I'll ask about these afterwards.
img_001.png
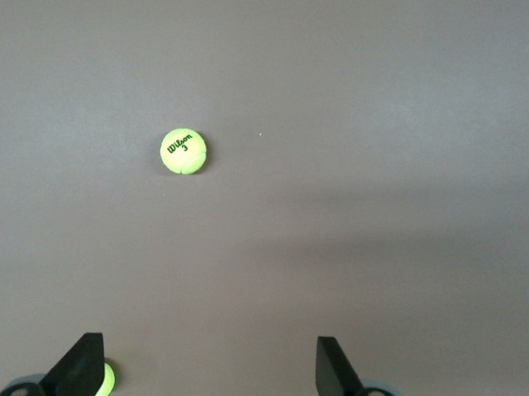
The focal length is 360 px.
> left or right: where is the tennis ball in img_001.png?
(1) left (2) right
(1) left
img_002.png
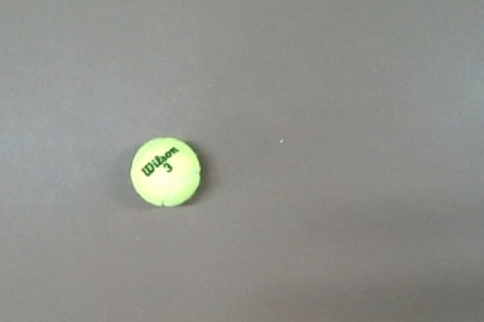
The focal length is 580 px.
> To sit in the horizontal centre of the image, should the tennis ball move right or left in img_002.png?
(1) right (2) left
(1) right
